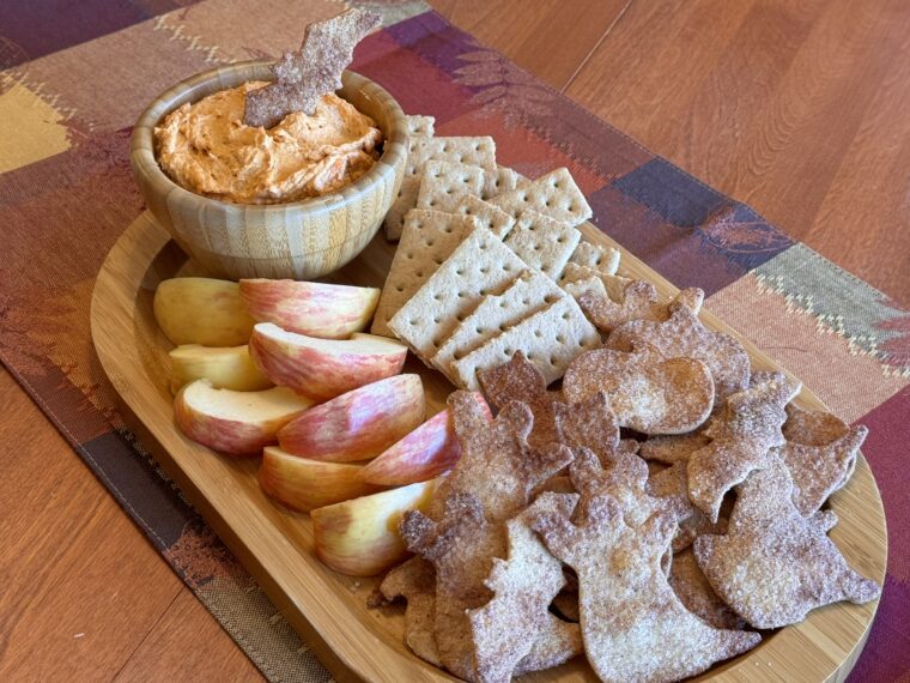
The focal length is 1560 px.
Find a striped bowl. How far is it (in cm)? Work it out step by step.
Pixel: (275, 223)
Edge pixels: (141, 192), (395, 194)
Size in pixels = sqrt((395 - 141)^2 + (194 - 192)^2) = 254 px
Real size: about 12.3 cm
Distance = focal length * real size / size in pixels = 1560 * 12.3 / 254 = 75.5 cm
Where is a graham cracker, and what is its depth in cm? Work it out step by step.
Pixel: (534, 343)
Edge pixels: (454, 372), (590, 324)
Size in pixels = sqrt((590 - 454)^2 + (372 - 324)^2) = 144 px
Real size: about 7.1 cm
Distance = focal length * real size / size in pixels = 1560 * 7.1 / 144 = 76.9 cm
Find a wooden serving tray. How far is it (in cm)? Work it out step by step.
Pixel: (343, 596)
Edge pixels: (121, 398), (863, 644)
Size in pixels = sqrt((863 - 121)^2 + (644 - 398)^2) = 782 px
Real size: about 35.2 cm
Distance = focal length * real size / size in pixels = 1560 * 35.2 / 782 = 70.2 cm
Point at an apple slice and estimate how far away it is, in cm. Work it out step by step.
Pixel: (323, 361)
Edge pixels: (250, 355), (404, 364)
Size in pixels = sqrt((404 - 250)^2 + (364 - 355)^2) = 154 px
Real size: about 7.2 cm
Distance = focal length * real size / size in pixels = 1560 * 7.2 / 154 = 72.9 cm
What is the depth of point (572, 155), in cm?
95.1
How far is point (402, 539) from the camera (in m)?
0.68
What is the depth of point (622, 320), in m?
0.77
